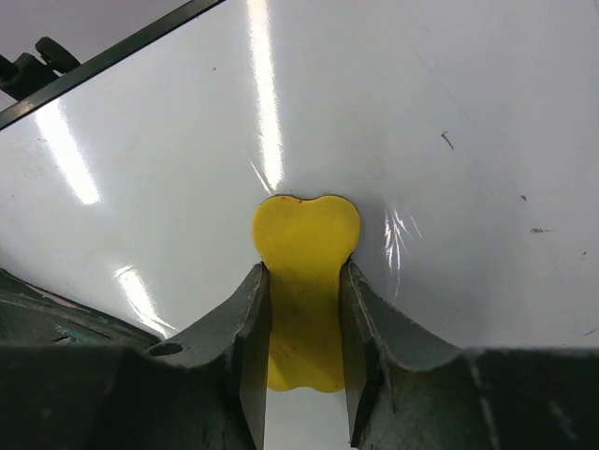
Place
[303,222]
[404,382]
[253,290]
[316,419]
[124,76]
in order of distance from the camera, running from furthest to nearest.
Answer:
1. [316,419]
2. [124,76]
3. [303,222]
4. [253,290]
5. [404,382]

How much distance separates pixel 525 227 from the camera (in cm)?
15.9

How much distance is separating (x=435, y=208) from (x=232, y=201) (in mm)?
81

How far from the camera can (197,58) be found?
15.2cm

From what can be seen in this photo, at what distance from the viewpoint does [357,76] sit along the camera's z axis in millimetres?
150

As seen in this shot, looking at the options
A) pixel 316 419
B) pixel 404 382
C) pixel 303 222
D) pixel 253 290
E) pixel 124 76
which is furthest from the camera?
pixel 316 419

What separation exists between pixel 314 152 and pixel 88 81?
0.090 metres

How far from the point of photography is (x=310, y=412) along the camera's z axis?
18.0 centimetres

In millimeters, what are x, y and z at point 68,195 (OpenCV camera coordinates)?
(-93, -12, 165)

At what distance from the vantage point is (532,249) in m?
0.161

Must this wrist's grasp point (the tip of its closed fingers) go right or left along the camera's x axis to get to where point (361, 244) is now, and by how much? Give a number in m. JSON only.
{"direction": "right", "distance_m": 0.022}

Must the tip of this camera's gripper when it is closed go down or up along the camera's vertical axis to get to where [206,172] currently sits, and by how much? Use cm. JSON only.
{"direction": "up", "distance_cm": 3.8}

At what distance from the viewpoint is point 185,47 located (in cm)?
15.1

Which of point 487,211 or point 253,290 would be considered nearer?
point 253,290

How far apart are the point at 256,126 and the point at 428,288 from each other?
95mm

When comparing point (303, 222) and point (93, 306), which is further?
point (93, 306)

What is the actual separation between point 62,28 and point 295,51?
1.413 feet

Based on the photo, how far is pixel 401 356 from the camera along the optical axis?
67mm

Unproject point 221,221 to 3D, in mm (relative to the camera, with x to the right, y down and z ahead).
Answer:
(-31, -1, 164)

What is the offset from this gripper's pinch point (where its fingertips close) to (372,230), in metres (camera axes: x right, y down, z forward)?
(0.027, -0.015, 0.012)

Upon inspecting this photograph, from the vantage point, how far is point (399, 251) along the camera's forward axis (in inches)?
6.43

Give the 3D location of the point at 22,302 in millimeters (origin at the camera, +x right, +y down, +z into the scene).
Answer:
(-111, 31, 164)

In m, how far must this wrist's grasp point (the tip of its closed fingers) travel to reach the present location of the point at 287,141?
0.051

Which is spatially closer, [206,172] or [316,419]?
[206,172]

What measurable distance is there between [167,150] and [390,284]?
10.4 centimetres

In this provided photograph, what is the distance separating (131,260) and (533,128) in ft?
0.551

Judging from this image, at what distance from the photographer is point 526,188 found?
156 millimetres
